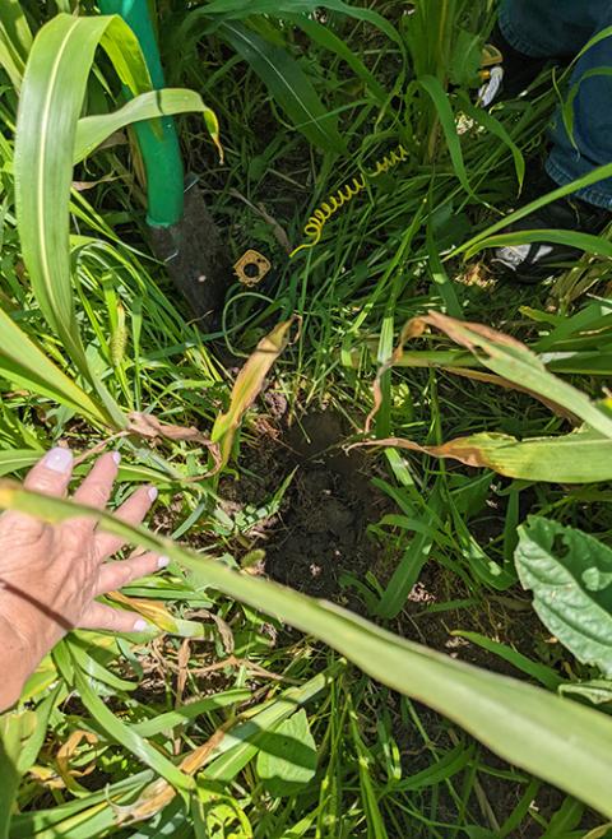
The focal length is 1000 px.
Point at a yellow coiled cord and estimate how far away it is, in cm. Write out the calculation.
Location: (347, 196)
Edges: (291, 254), (403, 147)
Size in pixels = √((403 − 291)² + (254 − 147)²) = 155 px
Real size ≈ 20.9 cm
Depth = focal length × real size ÷ size in pixels = 1000 × 20.9 ÷ 155 = 134.8 cm
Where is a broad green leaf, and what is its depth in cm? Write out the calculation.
Location: (56, 160)
Edges: (72, 18), (114, 420)
Size in pixels = √((114 − 72)² + (420 − 18)²) = 404 px
Real size ≈ 40.1 cm
Depth = focal length × real size ÷ size in pixels = 1000 × 40.1 ÷ 404 = 99.3 cm
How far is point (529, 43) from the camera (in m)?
1.35
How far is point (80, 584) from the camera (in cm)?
114.9
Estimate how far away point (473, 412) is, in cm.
133.7
